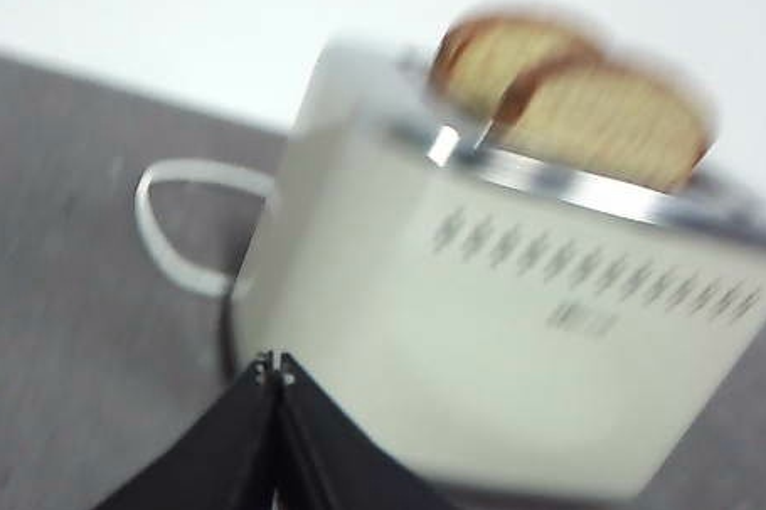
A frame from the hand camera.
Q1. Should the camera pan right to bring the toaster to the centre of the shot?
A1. yes

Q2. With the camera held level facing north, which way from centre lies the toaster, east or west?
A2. east

